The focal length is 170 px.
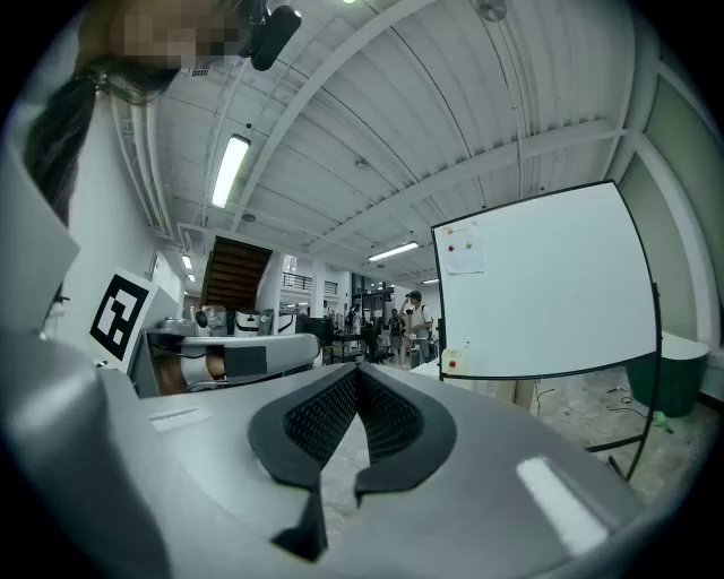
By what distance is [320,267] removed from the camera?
3.59 metres

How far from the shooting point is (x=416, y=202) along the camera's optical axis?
2.26m

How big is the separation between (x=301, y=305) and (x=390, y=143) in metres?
3.30

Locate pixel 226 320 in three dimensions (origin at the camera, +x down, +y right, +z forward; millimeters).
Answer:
(707, -2726, 2863)

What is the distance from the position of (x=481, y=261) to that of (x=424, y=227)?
7.961 feet

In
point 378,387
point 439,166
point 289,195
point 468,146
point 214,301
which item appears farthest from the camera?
point 214,301

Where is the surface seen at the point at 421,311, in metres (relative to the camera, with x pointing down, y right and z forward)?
(0.418, 0.936, 2.630)

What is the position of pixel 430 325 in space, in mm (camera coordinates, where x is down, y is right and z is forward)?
(623, 1059, 2533)

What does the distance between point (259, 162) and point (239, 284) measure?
281.5cm

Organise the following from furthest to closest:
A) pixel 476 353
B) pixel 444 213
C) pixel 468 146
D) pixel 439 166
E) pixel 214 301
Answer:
pixel 214 301 > pixel 444 213 > pixel 439 166 > pixel 468 146 > pixel 476 353

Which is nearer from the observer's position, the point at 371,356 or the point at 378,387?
the point at 378,387

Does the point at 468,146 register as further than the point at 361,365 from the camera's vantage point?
Yes

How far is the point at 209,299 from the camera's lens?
289.9cm

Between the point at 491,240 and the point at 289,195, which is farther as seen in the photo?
the point at 289,195

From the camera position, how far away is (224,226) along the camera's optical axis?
2328mm

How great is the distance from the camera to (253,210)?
2077 mm

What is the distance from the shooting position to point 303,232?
2.99m

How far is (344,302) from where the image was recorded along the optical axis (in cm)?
372.6

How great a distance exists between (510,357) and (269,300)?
3532 mm

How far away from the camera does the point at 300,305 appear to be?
3.58m

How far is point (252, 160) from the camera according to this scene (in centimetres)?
135.7

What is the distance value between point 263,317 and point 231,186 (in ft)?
7.85

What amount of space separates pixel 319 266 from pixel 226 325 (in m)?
2.27
